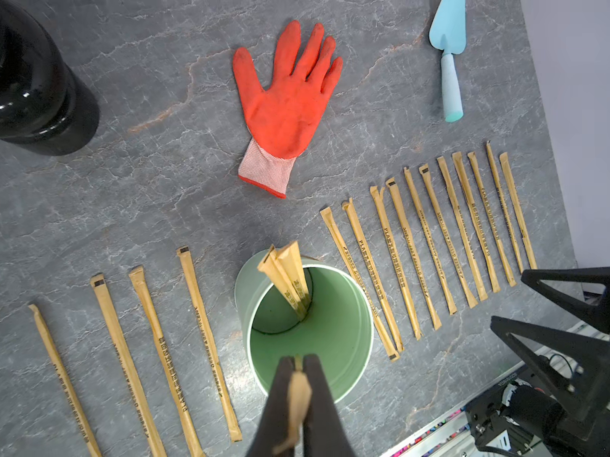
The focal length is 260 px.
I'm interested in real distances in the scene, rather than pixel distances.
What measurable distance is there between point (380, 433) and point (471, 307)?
238 millimetres

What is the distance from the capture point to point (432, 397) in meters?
0.425

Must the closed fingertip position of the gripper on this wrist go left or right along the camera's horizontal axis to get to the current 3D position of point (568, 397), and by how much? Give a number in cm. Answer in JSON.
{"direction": "right", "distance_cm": 20.2}

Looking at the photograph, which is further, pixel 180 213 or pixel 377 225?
pixel 377 225

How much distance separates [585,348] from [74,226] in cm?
47.1

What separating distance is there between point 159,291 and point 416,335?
37.6 cm

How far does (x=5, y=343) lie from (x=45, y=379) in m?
0.053

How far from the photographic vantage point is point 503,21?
480 mm

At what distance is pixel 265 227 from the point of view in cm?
34.2

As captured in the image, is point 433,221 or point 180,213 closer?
point 180,213

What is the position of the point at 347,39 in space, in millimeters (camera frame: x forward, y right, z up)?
(381, 62, 263)

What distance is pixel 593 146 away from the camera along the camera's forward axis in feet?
1.571

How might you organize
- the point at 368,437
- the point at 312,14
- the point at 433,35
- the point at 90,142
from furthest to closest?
the point at 433,35, the point at 368,437, the point at 312,14, the point at 90,142

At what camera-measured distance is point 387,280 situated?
0.402 m

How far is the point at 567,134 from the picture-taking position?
0.499 meters

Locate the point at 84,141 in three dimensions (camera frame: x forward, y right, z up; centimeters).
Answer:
(27.0, -24.3, 9.0)

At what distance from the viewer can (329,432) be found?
2.43 inches

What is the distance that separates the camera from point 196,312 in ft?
1.016

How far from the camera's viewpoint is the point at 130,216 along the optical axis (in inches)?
11.48

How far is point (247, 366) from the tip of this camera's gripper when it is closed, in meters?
0.276

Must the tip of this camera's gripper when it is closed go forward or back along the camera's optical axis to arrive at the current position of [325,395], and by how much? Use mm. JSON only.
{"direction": "back", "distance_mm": 22}

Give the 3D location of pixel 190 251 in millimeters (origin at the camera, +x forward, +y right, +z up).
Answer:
(312, -142, -27)

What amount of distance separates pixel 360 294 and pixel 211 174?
227mm

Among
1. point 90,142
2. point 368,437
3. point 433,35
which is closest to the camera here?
point 90,142

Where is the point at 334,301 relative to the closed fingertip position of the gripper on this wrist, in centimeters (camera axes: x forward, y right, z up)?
(19.0, 3.6, -2.5)

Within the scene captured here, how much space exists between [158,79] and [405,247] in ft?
1.326

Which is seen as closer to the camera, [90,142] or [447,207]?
[90,142]
